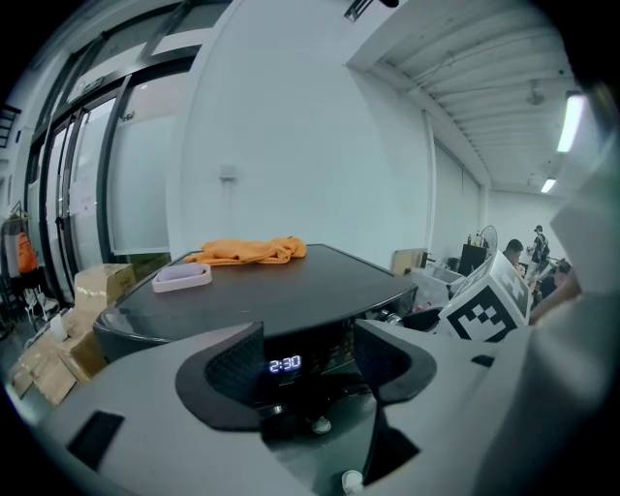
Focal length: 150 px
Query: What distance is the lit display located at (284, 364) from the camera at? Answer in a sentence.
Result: It's roughly 0.16 m from the lens.
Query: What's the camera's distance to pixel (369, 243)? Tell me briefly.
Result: Around 1.16 m.
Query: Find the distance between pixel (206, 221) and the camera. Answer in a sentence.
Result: That's 0.75 m.
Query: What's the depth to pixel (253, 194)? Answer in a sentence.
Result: Pixel (253, 194) sits about 0.80 m away.
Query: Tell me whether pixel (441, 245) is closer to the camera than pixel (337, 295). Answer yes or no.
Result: no
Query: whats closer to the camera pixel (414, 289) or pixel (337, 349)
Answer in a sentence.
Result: I'd say pixel (337, 349).
